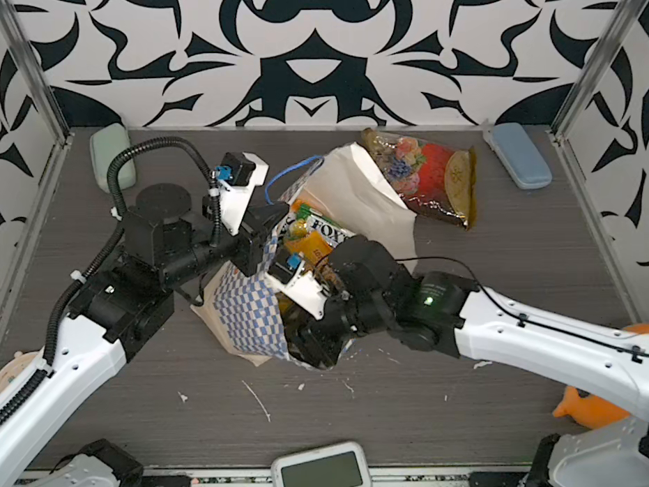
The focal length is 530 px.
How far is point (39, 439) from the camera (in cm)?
45.5
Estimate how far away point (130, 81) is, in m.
1.187
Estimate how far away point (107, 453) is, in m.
0.672
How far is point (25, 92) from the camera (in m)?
1.153
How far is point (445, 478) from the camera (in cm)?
78.5
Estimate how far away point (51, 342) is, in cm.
48.4
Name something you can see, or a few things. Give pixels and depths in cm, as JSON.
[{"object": "white digital timer", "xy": [334, 478], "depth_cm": 73.6}]
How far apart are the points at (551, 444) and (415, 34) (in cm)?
77.5
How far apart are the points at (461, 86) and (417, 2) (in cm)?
25.0
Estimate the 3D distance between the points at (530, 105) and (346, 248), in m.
0.830
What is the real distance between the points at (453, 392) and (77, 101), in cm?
99.6
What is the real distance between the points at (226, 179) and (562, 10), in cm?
83.9
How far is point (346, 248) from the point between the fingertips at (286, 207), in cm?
12.4
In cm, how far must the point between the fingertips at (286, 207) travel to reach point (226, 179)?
13.7
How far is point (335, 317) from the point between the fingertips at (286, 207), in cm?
15.6
